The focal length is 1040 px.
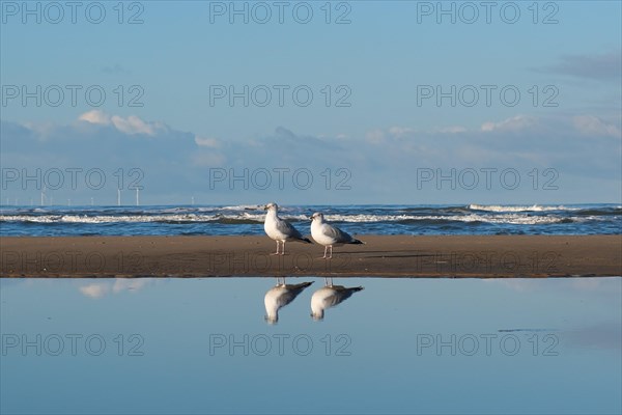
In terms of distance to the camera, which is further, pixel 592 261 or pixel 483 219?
pixel 483 219

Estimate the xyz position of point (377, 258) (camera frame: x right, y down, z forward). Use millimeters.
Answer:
(1247, 957, 19344)

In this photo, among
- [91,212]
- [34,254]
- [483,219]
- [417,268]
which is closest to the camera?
[417,268]

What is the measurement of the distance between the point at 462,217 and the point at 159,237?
20.5 metres

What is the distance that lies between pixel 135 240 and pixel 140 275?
446 inches

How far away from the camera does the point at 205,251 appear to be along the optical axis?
2148cm

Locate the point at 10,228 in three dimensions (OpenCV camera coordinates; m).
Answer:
(-11.63, 0.82, 40.19)

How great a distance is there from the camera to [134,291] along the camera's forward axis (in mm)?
13148

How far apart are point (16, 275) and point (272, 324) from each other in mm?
7775

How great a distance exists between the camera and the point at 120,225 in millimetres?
41750

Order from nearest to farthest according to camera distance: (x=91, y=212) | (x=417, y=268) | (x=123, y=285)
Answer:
1. (x=123, y=285)
2. (x=417, y=268)
3. (x=91, y=212)

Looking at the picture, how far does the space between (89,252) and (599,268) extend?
404 inches

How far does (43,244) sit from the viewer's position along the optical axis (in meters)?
25.3

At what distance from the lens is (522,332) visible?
9070 mm

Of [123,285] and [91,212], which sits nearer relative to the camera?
[123,285]

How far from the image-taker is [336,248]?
23.0 metres

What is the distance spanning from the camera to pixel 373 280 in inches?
585

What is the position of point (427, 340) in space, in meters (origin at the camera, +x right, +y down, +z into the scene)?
(0.97, 1.10, 8.59)

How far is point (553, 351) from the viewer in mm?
7996

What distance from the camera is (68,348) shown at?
8.18 metres

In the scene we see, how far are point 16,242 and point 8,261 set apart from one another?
8087 mm

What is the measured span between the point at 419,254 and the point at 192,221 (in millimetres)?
25145
